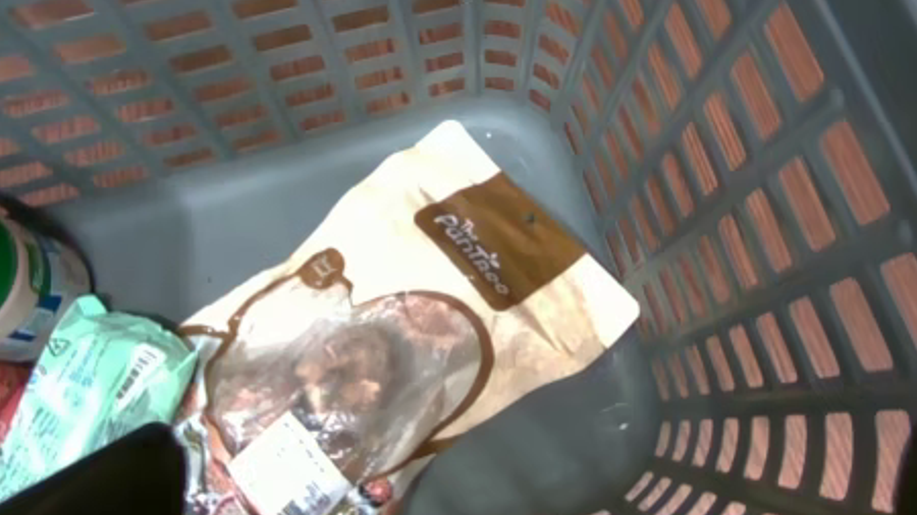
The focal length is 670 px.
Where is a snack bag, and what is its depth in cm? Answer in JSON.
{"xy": [439, 306], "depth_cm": 31.5}
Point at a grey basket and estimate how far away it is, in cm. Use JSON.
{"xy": [746, 51], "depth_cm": 17.9}
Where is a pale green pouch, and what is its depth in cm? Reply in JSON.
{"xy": [117, 363], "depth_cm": 29.9}
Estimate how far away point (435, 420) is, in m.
0.308
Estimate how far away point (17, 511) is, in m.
0.068
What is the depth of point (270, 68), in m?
0.294
